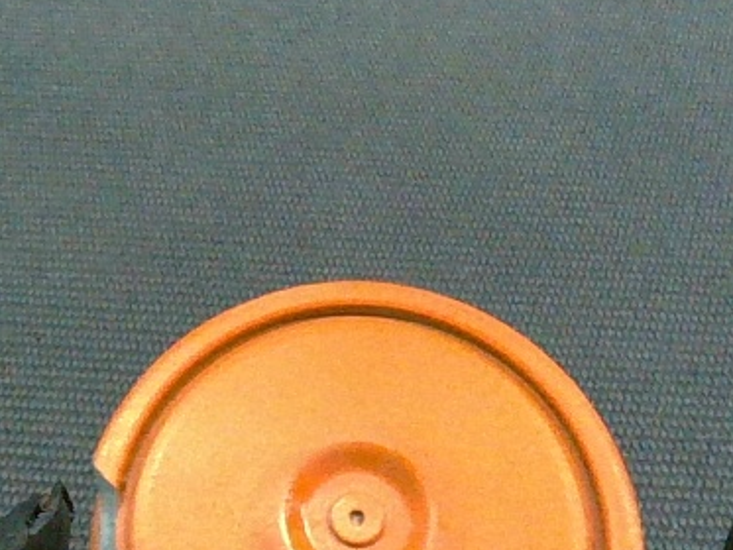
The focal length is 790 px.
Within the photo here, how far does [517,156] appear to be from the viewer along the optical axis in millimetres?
202

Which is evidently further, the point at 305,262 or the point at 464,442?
the point at 305,262

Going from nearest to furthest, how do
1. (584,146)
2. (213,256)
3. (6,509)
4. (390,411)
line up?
(390,411)
(6,509)
(213,256)
(584,146)

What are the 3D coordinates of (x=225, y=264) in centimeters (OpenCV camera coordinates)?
(-3.2, -0.2, 17.5)

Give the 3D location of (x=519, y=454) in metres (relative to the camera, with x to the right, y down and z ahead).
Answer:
(0.015, 0.018, 0.080)

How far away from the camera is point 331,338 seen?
0.266 ft

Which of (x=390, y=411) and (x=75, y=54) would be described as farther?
(x=75, y=54)

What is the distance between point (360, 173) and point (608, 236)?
0.059 meters

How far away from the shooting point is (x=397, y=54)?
223 millimetres

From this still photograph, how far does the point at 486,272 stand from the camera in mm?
179

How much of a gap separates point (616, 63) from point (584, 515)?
0.174 meters

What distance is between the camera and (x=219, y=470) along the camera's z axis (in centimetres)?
7.9

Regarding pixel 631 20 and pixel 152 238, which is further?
pixel 631 20

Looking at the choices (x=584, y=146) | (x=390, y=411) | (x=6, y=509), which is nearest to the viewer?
(x=390, y=411)

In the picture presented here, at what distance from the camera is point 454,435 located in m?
0.080

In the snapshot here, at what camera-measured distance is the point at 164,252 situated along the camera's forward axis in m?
0.176

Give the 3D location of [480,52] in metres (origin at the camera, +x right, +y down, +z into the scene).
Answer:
(0.031, -0.061, 0.226)

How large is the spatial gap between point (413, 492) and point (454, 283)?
10.3 cm

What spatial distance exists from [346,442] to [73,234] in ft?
0.399

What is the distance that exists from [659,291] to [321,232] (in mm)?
75

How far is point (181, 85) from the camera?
21.0 centimetres

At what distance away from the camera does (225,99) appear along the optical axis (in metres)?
0.208

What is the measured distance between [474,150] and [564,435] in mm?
133
